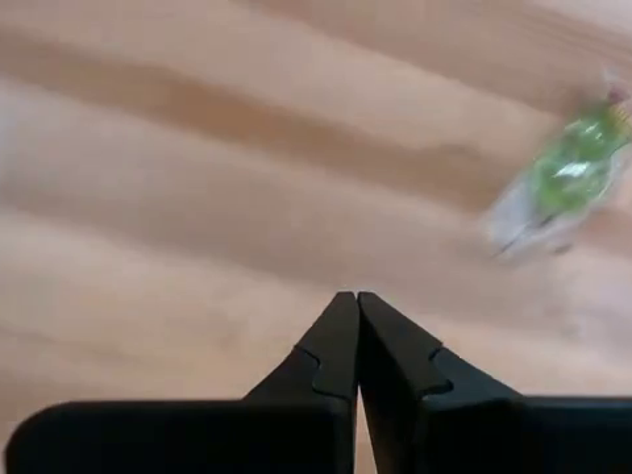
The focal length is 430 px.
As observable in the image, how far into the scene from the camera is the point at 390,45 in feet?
0.47

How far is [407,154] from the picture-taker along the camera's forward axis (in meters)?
0.15

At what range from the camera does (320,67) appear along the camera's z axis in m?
0.14

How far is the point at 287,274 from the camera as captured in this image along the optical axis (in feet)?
0.52

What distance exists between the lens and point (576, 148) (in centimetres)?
16.1

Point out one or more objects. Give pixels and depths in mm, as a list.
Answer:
- green candy [576, 166]: 162 mm

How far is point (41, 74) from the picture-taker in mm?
133

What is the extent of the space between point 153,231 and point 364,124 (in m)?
0.08

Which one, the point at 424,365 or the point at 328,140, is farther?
the point at 328,140

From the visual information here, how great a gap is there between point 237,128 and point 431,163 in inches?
2.75

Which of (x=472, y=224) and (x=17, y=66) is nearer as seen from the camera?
(x=17, y=66)

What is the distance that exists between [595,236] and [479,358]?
0.224 feet

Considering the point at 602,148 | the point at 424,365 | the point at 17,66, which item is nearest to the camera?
the point at 424,365

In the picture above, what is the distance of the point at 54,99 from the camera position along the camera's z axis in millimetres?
135

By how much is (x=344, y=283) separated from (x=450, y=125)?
6.9 centimetres

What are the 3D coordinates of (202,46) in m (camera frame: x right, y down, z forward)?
(-0.037, -0.061, 0.137)

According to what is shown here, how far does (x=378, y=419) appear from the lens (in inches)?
3.12

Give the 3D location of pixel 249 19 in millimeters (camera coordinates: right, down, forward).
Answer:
(-21, -70, 137)
